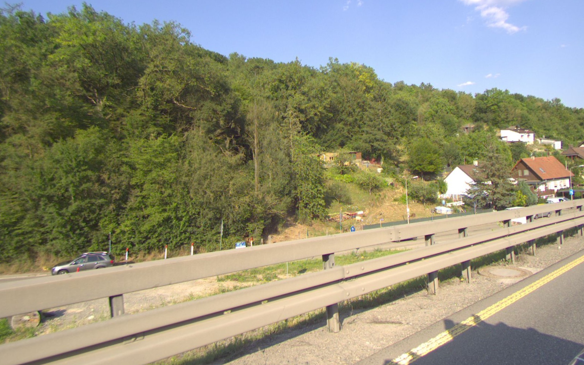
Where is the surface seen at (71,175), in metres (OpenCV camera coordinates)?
(-19.57, -0.57, 32.70)

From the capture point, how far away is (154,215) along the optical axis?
3486 cm

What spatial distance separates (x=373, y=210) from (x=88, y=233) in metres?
41.3

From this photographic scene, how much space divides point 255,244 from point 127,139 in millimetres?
18181

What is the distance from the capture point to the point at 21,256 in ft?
107

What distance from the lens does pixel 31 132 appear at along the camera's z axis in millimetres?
34549

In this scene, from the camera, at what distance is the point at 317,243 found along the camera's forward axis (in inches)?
1689

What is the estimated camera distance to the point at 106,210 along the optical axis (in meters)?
34.0

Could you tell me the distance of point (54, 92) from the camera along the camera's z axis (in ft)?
122

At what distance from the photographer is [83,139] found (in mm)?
34808

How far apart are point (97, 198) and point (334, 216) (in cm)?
3100

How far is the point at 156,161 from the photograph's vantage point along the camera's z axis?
37.3 metres

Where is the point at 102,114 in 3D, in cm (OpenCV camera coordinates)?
(-2628, -914, 5105)

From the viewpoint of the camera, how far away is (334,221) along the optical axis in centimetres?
5232

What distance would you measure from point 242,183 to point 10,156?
21.6 meters

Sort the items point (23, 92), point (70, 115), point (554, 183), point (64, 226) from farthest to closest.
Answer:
point (554, 183) → point (70, 115) → point (23, 92) → point (64, 226)

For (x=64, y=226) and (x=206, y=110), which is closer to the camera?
(x=64, y=226)

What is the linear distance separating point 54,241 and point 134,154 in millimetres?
9927

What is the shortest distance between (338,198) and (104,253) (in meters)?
36.3

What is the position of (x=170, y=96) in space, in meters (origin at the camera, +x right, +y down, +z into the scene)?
(-17.44, -11.83, 52.51)

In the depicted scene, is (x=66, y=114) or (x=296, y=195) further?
(x=296, y=195)

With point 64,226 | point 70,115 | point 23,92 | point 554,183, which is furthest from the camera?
point 554,183

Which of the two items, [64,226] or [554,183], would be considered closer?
[64,226]
